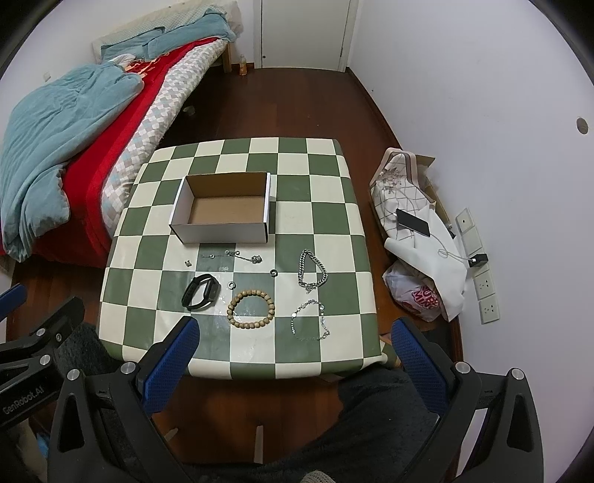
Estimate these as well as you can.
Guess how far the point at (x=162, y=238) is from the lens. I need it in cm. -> The point at (x=162, y=238) sits about 43.0 centimeters away.
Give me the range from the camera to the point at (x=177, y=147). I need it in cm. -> The camera is 55.2 centimeters from the point at (x=177, y=147).
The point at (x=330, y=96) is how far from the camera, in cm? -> It's 152.6 centimeters away.
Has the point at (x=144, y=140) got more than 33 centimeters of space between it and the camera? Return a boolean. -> true
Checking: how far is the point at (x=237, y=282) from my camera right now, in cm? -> About 40.3 centimeters.
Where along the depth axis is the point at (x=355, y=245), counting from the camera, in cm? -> 45.1 centimeters.
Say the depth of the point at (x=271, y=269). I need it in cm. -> About 41.8 centimeters from the camera.
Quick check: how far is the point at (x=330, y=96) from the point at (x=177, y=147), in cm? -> That's roughly 149.7 centimeters.
